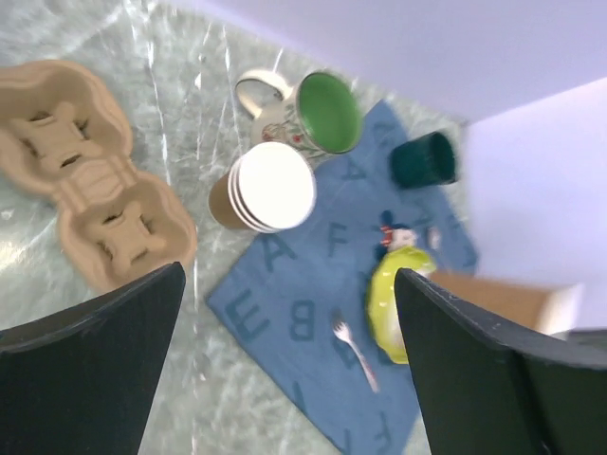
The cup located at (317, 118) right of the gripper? yes
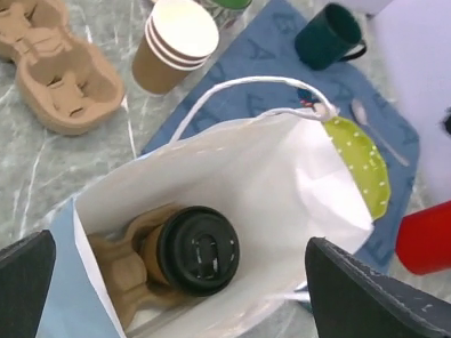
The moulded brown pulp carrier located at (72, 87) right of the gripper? no
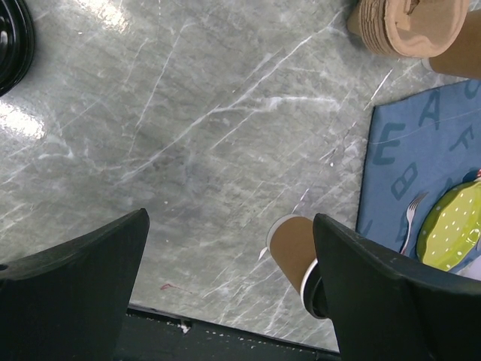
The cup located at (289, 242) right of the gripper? yes
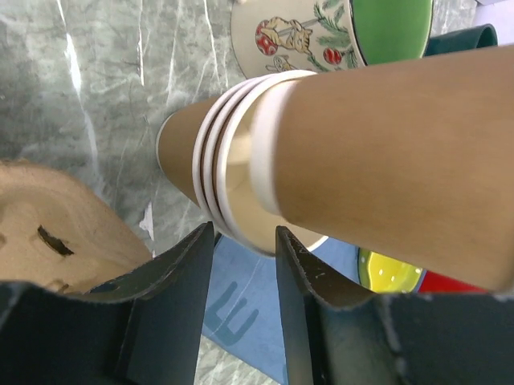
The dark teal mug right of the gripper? yes
